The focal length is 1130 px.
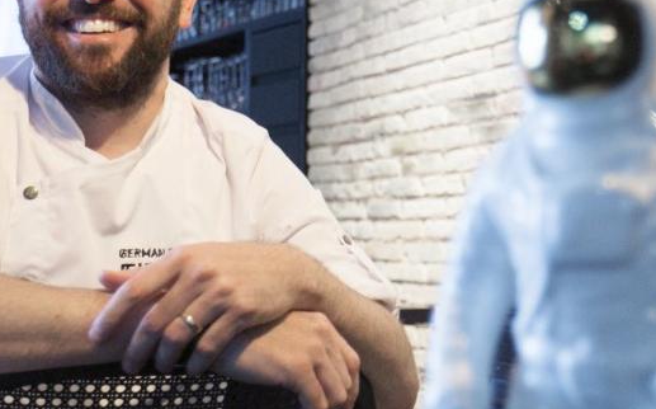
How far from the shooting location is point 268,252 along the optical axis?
4.21ft

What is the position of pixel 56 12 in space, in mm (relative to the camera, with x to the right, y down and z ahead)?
(-366, -263, 1645)

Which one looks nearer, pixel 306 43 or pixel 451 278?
pixel 451 278

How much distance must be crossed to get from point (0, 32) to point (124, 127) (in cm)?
489

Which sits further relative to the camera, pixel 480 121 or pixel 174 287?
pixel 480 121

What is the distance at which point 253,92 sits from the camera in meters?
5.01

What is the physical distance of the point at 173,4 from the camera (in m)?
1.74

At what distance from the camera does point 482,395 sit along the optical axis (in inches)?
18.2

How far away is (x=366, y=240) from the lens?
425 centimetres

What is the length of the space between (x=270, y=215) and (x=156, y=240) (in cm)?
18

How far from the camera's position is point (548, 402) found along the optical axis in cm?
44

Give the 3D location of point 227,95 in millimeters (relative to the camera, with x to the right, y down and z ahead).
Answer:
(-433, -480, 5183)

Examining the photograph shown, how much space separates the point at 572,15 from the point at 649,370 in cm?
14

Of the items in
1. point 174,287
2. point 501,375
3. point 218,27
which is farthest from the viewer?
point 218,27

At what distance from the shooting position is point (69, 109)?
1667 mm

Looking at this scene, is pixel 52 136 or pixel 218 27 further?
pixel 218 27

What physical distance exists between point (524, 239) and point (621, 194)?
5 cm

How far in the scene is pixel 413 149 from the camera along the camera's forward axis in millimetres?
3939

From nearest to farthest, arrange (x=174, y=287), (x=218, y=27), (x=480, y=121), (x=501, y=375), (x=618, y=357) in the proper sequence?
1. (x=618, y=357)
2. (x=174, y=287)
3. (x=501, y=375)
4. (x=480, y=121)
5. (x=218, y=27)

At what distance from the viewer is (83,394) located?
3.79ft

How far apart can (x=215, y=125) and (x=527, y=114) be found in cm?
129

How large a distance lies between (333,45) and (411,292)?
1.14 m

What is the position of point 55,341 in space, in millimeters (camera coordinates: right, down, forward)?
(-286, 146, 1264)
